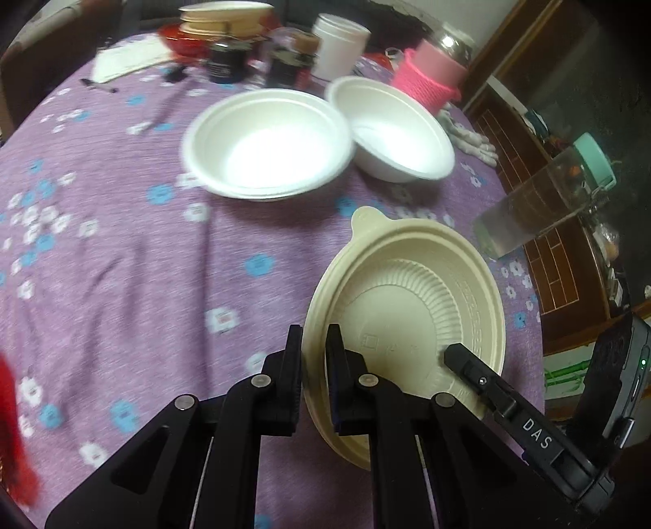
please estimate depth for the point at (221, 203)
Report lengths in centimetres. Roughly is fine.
about 18 centimetres
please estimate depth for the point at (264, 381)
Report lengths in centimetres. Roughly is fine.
about 8 centimetres
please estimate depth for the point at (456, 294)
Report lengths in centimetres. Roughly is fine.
about 16 centimetres
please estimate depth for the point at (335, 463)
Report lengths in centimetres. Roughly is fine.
about 13 centimetres
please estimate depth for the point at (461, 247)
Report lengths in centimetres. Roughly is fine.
about 15 centimetres
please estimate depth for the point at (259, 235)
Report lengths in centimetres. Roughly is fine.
about 18 centimetres
